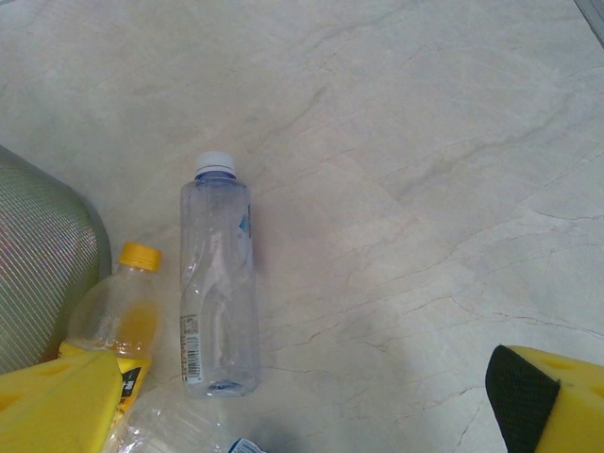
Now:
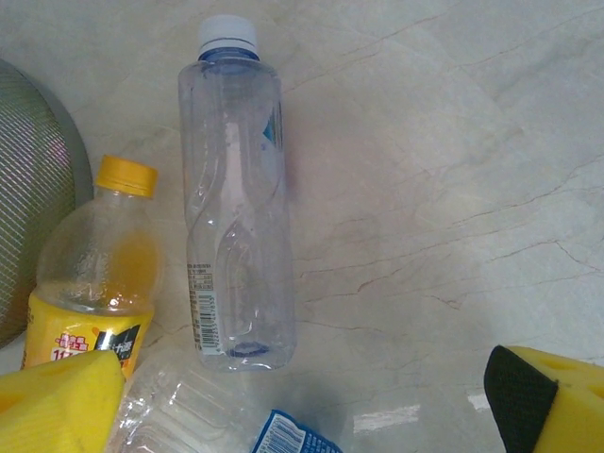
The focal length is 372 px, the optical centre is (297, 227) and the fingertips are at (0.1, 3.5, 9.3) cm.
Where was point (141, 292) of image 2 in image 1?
[143, 342]
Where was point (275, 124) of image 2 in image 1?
[246, 219]
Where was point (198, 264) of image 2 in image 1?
[188, 315]
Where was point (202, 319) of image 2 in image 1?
[189, 356]
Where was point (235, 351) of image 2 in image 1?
[213, 385]
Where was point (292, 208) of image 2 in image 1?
[260, 279]
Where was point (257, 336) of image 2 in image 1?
[229, 371]
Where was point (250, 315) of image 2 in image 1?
[224, 355]
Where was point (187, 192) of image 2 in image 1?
[182, 268]
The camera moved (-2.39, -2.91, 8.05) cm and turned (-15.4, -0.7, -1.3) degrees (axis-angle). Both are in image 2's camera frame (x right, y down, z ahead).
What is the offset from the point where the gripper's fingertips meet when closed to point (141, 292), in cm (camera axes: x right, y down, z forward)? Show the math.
In image 1: (143, 342)
Lens distortion: small
Without the rotation = (143, 342) rotated by (15.4, 0.7, 1.3) degrees = (153, 235)
Shift in y = 235 − 292 = -57 px
Pixels from centre = 235 − 227 = 8 px
Depth = (focal length × move down − pixels from centre × move ahead) ÷ shift = (372 × (-2.91) − 8 × 8.05) ÷ (-57) = (-1082.52 − 64.4) ÷ (-57) = -1146.92 ÷ (-57) = 20.1 cm
Right of the camera = (x − centre x) × depth ÷ focal length = (141 − 297) × 20.1 ÷ 372 = -8.4 cm
Down from the camera = (y − centre y) × depth ÷ focal length = (292 − 227) × 20.1 ÷ 372 = 3.5 cm
From the fingertips = (right, down, depth) − fingertips = (-8.4, 3.5, 20.1) − (0.1, 3.5, 9.3) = (-8.5, 0.0, 10.8) cm
Between the fingers? no
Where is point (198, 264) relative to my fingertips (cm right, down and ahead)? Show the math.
In image 1: (188, 315)
Lens distortion: small
Without the rotation = (188, 315) rotated by (15.4, 0.7, 1.3) degrees = (195, 211)
Shift in y = 211 − 264 = -53 px
Pixels from centre = 211 − 227 = -16 px
Depth = (focal length × move down − pixels from centre × move ahead) ÷ shift = (372 × (-2.91) − (-16) × 8.05) ÷ (-53) = (-1082.52 − (-128.8)) ÷ (-53) = -953.72 ÷ (-53) = 18.0 cm
Right of the camera = (x − centre x) × depth ÷ focal length = (198 − 297) × 18.0 ÷ 372 = -4.8 cm
Down from the camera = (y − centre y) × depth ÷ focal length = (264 − 227) × 18.0 ÷ 372 = 1.8 cm
From the fingertips = (right, down, depth) − fingertips = (-4.8, 1.8, 18.0) − (0.1, 3.5, 9.3) = (-4.9, -1.7, 8.7) cm
Between the fingers? no
